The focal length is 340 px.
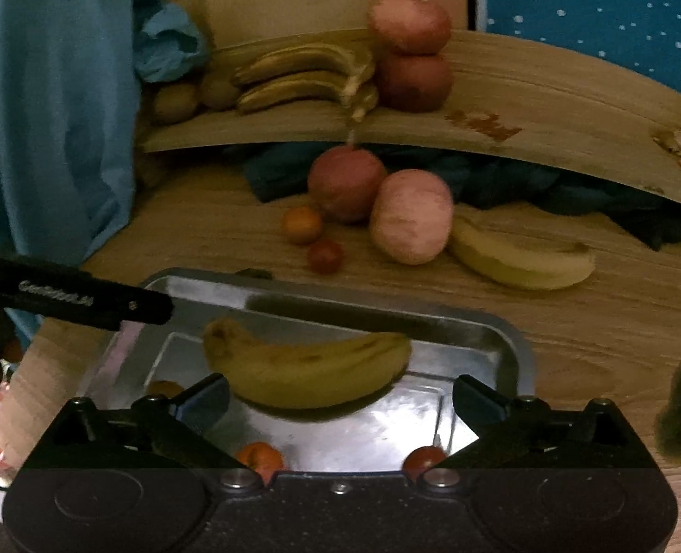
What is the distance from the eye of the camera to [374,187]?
9.67 inches

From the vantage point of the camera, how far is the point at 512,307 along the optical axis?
0.705 feet

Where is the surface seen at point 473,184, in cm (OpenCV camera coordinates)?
(11.2, -7.8, 27.0)

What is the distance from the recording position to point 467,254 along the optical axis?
0.227m

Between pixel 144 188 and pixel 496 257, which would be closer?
pixel 496 257

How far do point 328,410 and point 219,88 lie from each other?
32.6cm

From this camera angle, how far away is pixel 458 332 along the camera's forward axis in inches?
7.91

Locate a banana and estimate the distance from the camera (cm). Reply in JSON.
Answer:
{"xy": [309, 365], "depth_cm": 17.5}

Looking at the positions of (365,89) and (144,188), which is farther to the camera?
(144,188)

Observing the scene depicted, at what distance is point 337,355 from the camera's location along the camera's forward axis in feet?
0.583

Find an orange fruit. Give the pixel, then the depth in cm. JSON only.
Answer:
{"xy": [303, 225], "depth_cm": 26.4}

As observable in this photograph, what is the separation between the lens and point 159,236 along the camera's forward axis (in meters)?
0.315

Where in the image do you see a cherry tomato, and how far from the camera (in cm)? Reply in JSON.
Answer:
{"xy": [423, 457], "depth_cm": 14.6}

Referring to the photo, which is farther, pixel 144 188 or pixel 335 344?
pixel 144 188

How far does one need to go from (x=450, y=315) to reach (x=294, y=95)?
256 millimetres

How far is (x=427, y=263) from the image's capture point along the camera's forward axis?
0.815 feet

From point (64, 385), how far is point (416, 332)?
28.8 cm

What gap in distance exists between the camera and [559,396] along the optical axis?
0.169m

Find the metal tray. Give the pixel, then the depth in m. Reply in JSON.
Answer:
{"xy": [499, 342], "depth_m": 0.190}

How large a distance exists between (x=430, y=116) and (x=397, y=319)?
0.177 m

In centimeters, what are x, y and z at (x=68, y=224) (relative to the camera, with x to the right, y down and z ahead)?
(-29.3, -6.1, 28.5)

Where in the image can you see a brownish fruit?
(164, 387)
